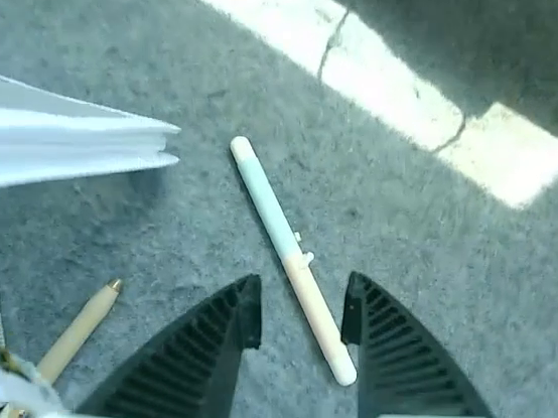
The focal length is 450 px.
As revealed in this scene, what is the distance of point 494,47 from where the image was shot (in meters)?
0.29

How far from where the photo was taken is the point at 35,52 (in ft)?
0.85

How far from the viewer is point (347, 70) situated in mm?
276

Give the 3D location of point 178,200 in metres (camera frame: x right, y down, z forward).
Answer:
(-0.054, -0.004, 0.247)

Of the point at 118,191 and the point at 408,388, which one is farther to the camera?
the point at 118,191

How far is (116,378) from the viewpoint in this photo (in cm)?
8.8

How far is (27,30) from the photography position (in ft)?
0.86

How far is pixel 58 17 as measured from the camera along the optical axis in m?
0.27

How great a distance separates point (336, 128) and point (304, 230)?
6.5cm

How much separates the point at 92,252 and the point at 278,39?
162mm

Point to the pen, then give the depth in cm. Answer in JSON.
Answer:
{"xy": [273, 221], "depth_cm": 24.4}

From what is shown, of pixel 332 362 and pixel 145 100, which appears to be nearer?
pixel 332 362

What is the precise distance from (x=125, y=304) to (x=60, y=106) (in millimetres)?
111

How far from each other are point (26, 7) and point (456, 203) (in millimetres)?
273

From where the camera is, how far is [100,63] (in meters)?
0.26

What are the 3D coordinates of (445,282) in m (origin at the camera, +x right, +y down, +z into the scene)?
(0.093, 0.041, 0.252)

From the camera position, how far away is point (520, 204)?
267mm

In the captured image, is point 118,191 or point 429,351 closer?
point 429,351
